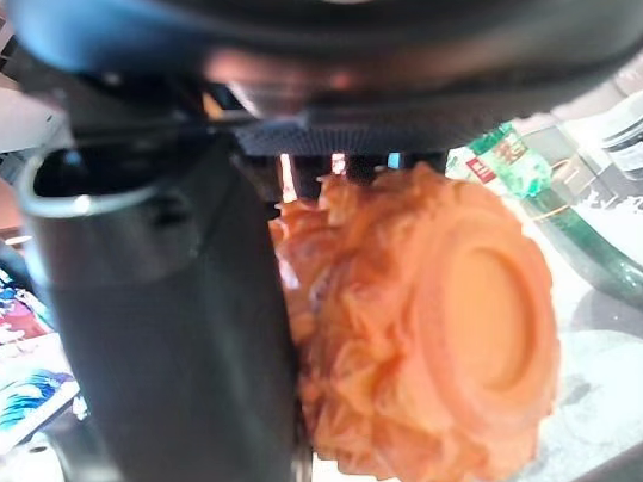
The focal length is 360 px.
Where along the depth axis is the surface at 483,438, counting from the camera? I need it in centimeters. Round it. Leave out the unit. 8
Is the surface at 632,159 further away from the camera than the surface at 303,239? yes
Determine the distance from the surface at 303,239 to the surface at 632,159. I need it in centimeters. Round it. Leave out the unit. 38
